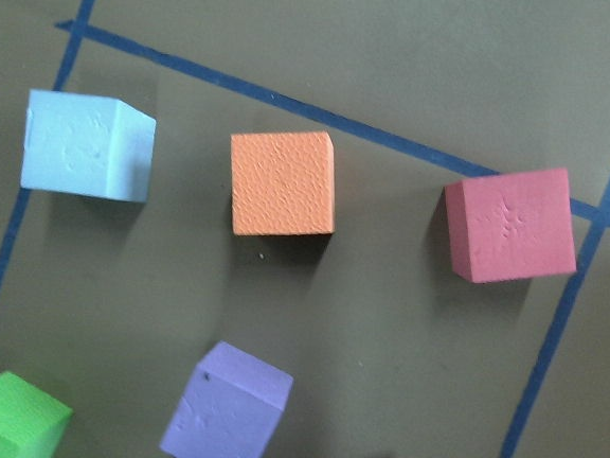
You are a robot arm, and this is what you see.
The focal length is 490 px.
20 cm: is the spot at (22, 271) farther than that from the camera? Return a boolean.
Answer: True
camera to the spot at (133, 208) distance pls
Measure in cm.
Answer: I'd say 37.1 cm.
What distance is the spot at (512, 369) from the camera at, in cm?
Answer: I'd estimate 34.5 cm.
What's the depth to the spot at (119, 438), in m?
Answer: Somewhere near 0.377 m.
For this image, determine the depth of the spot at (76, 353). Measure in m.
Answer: Its depth is about 0.378 m.
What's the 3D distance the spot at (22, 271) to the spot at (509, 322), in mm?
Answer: It comes to 366 mm.
